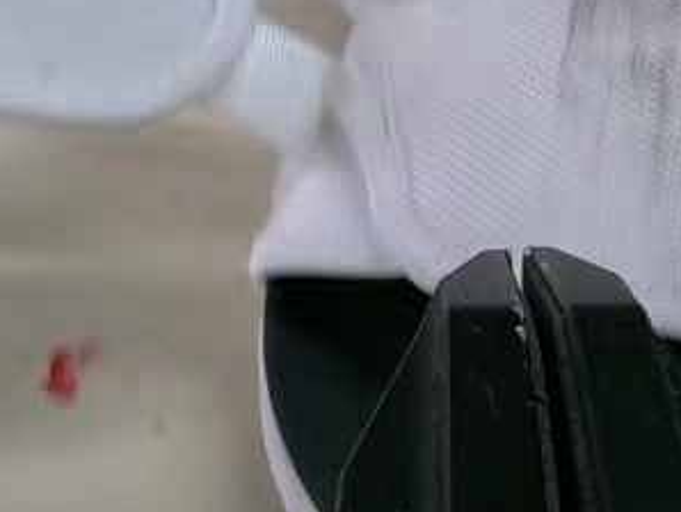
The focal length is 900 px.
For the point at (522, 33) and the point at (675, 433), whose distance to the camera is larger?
The point at (522, 33).
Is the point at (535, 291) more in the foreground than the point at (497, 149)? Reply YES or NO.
YES.
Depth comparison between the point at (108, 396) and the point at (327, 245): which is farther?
The point at (108, 396).
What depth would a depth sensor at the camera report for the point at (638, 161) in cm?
12.7 centimeters.
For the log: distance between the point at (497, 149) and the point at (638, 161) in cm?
2.1 centimeters.
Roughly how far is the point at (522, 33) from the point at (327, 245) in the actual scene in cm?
4.9 centimeters.
